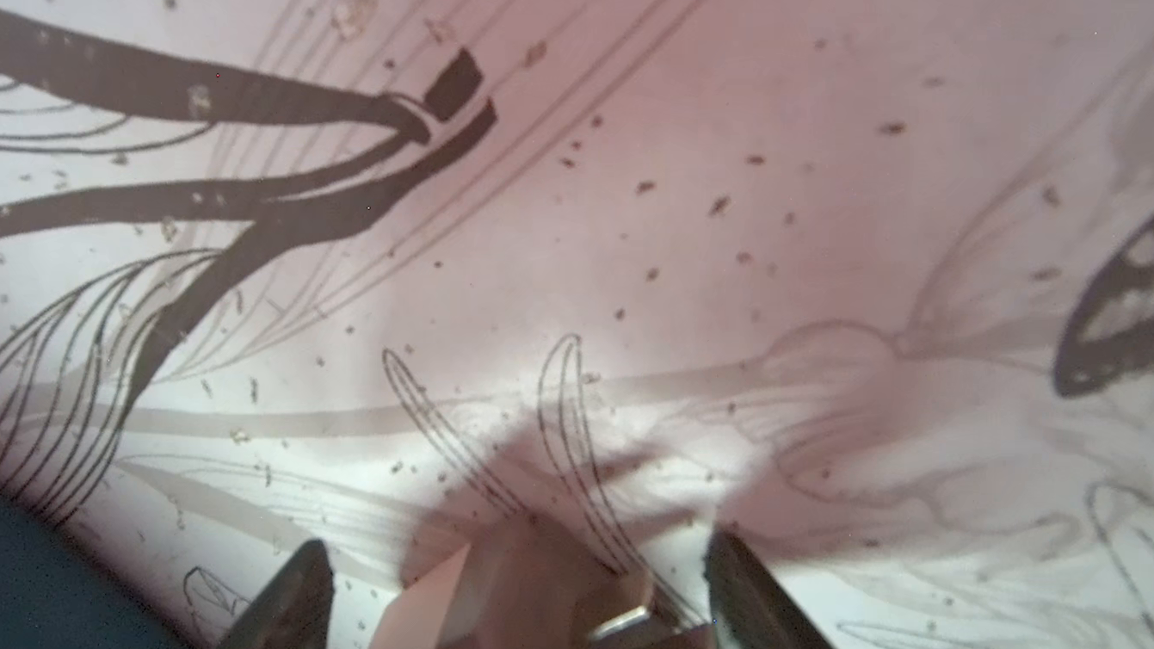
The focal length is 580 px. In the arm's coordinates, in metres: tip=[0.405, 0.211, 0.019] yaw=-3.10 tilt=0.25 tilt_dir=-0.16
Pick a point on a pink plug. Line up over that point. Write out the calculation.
Pink plug: at (513, 640)
Where the gripper would land: (523, 577)
Error right in the picture ≈ 0.001 m
Error up in the picture ≈ -0.001 m
Picture right, in the arm's axes = (cos(yaw), sin(yaw)) = (cos(-3.10), sin(-3.10)) = (-0.999, -0.042)
Picture up, in the arm's axes = (-sin(yaw), cos(yaw)) = (0.042, -0.999)
Move = error right × picture right + error up × picture up = 0.001 × (-0.999, -0.042) + (-0.001) × (0.042, -0.999) = (-0.001, 0.001) m
New position = tip + move = (0.405, 0.211) + (-0.001, 0.001) = (0.404, 0.212) m
Distance to move = √((-0.001)² + 0.001²) = 0.001 m
Lined up to begin with (within 0.02 m)? 0.001 < 0.02, so yes
